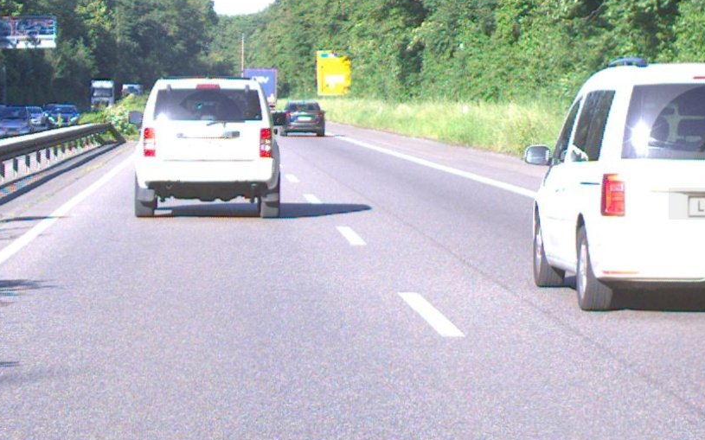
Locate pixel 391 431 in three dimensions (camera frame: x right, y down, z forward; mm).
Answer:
(175, 942, 13330)

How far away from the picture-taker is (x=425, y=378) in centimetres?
1586

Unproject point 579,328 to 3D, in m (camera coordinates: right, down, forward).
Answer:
(1.46, 0.70, 19.20)

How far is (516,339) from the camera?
18407mm

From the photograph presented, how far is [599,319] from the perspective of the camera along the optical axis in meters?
19.8

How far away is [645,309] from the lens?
20.3 metres

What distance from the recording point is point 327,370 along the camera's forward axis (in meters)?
16.1

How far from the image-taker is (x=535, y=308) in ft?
67.6

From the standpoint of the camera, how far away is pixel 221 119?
117 ft

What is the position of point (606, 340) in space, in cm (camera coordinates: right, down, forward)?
(155, 73, 1822)

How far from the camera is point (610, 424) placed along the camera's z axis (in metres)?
13.7

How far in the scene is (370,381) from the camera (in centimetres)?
1559
